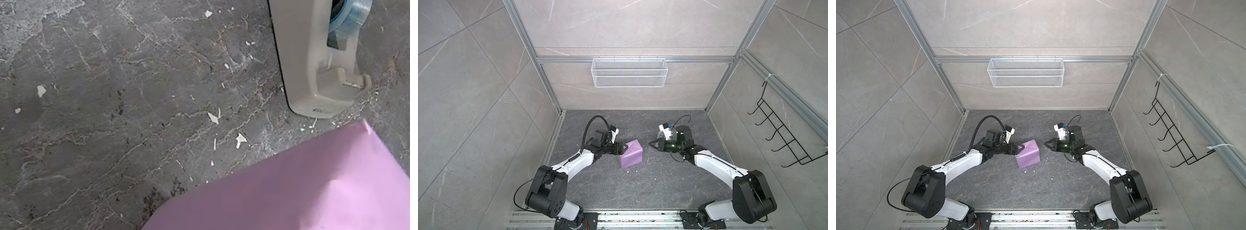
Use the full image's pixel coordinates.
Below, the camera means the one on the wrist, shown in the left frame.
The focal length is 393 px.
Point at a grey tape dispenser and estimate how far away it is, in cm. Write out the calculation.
Pixel: (316, 34)
Endpoints: (275, 37), (364, 21)
Apparent size = √((364 − 275)² + (37 − 21)²) = 90 px
Actual size ≈ 6.5 cm
Depth = focal length × actual size ÷ apparent size = 393 × 6.5 ÷ 90 = 28.4 cm
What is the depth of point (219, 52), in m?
0.282
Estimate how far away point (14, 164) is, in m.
0.194
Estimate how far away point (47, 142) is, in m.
0.205
